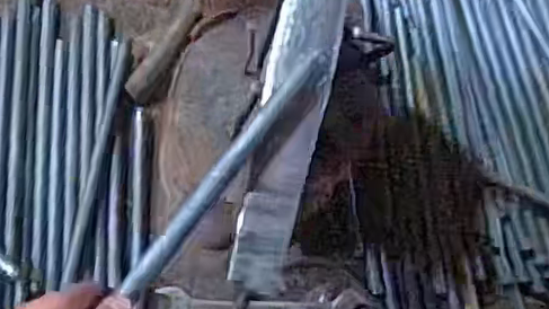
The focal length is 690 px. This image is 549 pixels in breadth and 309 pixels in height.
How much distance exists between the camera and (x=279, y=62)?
0.468m

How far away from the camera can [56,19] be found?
804mm

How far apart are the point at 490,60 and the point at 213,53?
1.173ft

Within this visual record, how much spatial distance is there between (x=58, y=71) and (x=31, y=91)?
38mm

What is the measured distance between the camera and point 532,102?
0.794 meters

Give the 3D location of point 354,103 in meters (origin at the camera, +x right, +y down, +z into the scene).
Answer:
(0.094, -0.060, 0.801)

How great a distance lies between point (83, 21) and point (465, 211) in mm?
489

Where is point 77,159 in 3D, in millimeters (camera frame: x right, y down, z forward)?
(-215, 5, 759)

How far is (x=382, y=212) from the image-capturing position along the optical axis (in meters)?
0.785

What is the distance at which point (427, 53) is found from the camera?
2.632 feet

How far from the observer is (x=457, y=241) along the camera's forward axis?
0.765m

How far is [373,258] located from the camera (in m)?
0.776

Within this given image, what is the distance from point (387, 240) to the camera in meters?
0.779

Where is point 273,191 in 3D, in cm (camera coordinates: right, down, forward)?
(0.0, 2.4, 46.0)

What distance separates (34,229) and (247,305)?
23.9 cm

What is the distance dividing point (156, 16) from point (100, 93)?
0.376ft

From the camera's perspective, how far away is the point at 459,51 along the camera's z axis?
805 millimetres

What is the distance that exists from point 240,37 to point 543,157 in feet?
1.269
